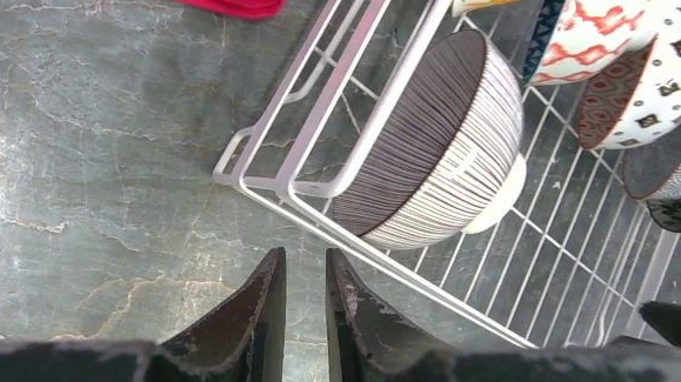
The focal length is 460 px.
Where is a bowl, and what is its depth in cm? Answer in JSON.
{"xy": [439, 163], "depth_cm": 16.7}
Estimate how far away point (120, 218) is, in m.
0.249
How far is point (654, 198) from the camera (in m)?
0.341
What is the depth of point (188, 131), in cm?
26.2
